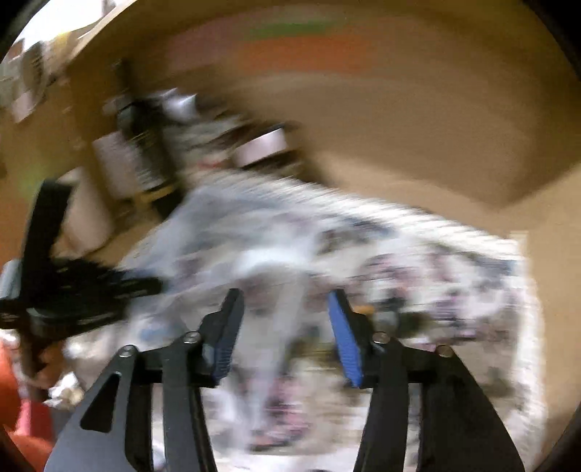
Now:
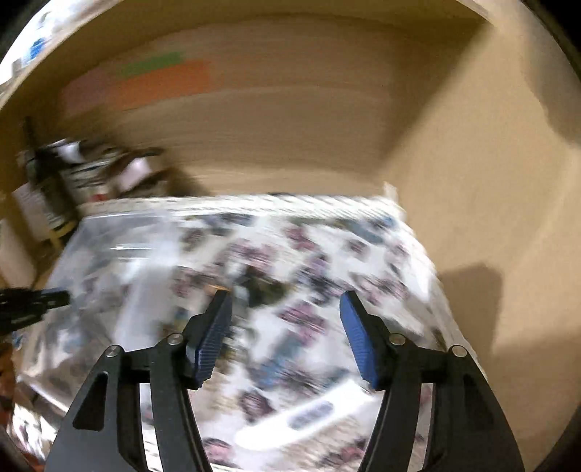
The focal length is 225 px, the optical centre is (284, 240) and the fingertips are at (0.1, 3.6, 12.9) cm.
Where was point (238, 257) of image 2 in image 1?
[379, 274]
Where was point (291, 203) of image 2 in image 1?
[430, 223]
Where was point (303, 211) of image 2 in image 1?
[442, 235]
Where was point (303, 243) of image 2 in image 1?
[440, 272]
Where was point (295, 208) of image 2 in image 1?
[434, 230]
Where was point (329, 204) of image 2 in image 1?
[465, 234]
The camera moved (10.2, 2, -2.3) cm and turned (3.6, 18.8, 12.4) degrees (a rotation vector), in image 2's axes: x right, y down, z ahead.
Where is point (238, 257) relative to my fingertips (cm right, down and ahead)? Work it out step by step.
Match in image 1: (379, 274)
Lens distortion: too large to triangulate
Depth ≈ 30.1 cm
Right of the camera ≈ -6.3 cm
Down from the camera ≈ 2.2 cm
From the fingertips = (right, down, depth) - fingertips = (-6.3, 2.2, 30.1) - (0.1, 3.6, 12.9) = (-6.4, -1.4, 17.2) cm
Between the fingers? no
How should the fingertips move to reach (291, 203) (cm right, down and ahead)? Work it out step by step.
Match in image 1: (430, 223)
Lens distortion: too large to triangulate
Depth ≈ 36.3 cm
Right of the camera = (x - centre x) * depth / focal length = (291 - 284) * 36.3 / 225 = 1.1 cm
Down from the camera = (y - centre y) * depth / focal length = (203 - 240) * 36.3 / 225 = -6.0 cm
From the fingertips = (right, down, depth) - fingertips = (1.1, -6.0, 36.3) - (0.1, 3.6, 12.9) = (1.0, -9.6, 23.4) cm
Between the fingers? no
